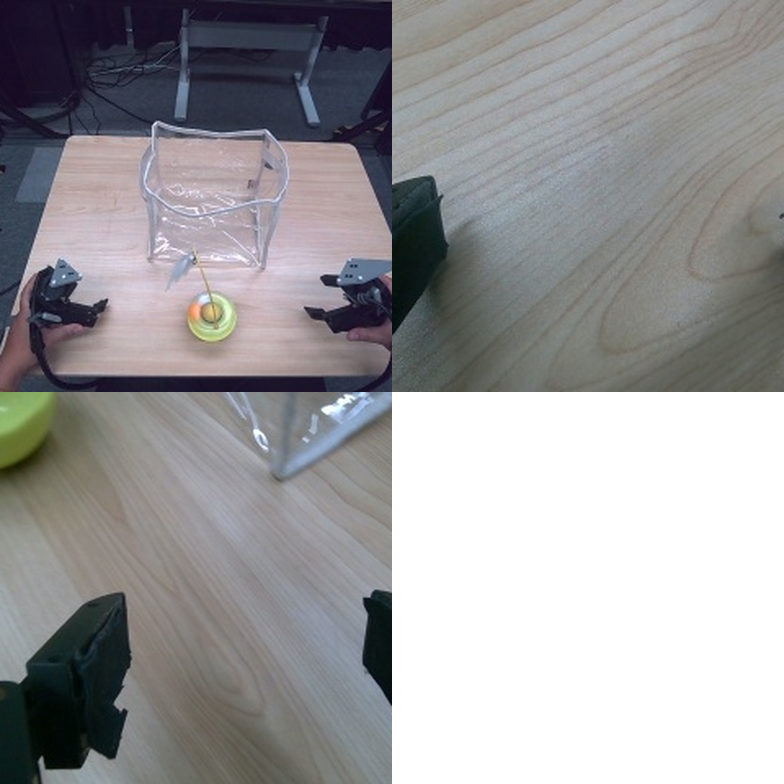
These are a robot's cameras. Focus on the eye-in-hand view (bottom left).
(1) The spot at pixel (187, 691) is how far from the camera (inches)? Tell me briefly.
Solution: From where the picture was taken, the spot at pixel (187, 691) is about 6.2 in away.
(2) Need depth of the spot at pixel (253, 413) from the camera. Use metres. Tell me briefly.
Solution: From the lens, the spot at pixel (253, 413) is about 0.220 m away.
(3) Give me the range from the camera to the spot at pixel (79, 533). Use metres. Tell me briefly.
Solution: From the viewpoint of this photo, the spot at pixel (79, 533) is 0.190 m away.
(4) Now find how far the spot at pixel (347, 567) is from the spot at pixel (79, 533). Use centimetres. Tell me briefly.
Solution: distance from the spot at pixel (79, 533) to the spot at pixel (347, 567) is roughly 14.0 cm
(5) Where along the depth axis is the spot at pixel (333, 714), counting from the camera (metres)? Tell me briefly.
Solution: Relative to the camera, the spot at pixel (333, 714) sits at a depth of 0.152 m.
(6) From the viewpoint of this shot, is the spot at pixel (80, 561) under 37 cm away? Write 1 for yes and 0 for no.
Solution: 1
